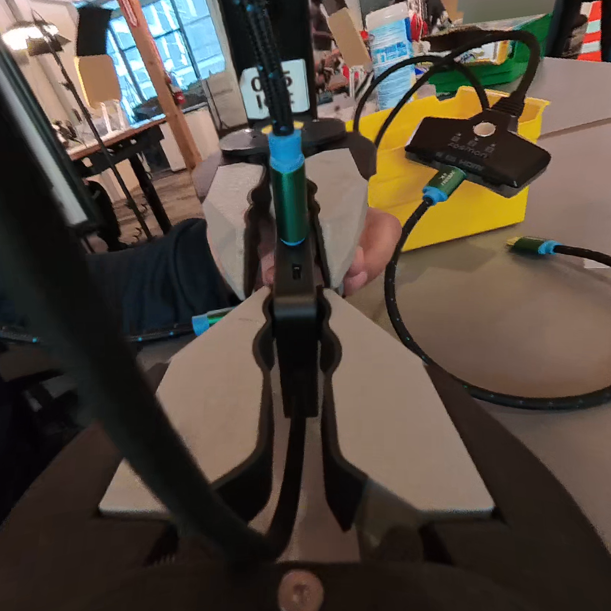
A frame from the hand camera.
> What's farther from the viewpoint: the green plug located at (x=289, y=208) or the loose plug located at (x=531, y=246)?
loose plug
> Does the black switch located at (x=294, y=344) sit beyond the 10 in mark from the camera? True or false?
False
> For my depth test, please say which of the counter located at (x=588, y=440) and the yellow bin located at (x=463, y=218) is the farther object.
yellow bin
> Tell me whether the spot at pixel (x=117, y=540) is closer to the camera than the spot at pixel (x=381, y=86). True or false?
True
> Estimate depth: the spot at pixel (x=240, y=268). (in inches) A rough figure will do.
5
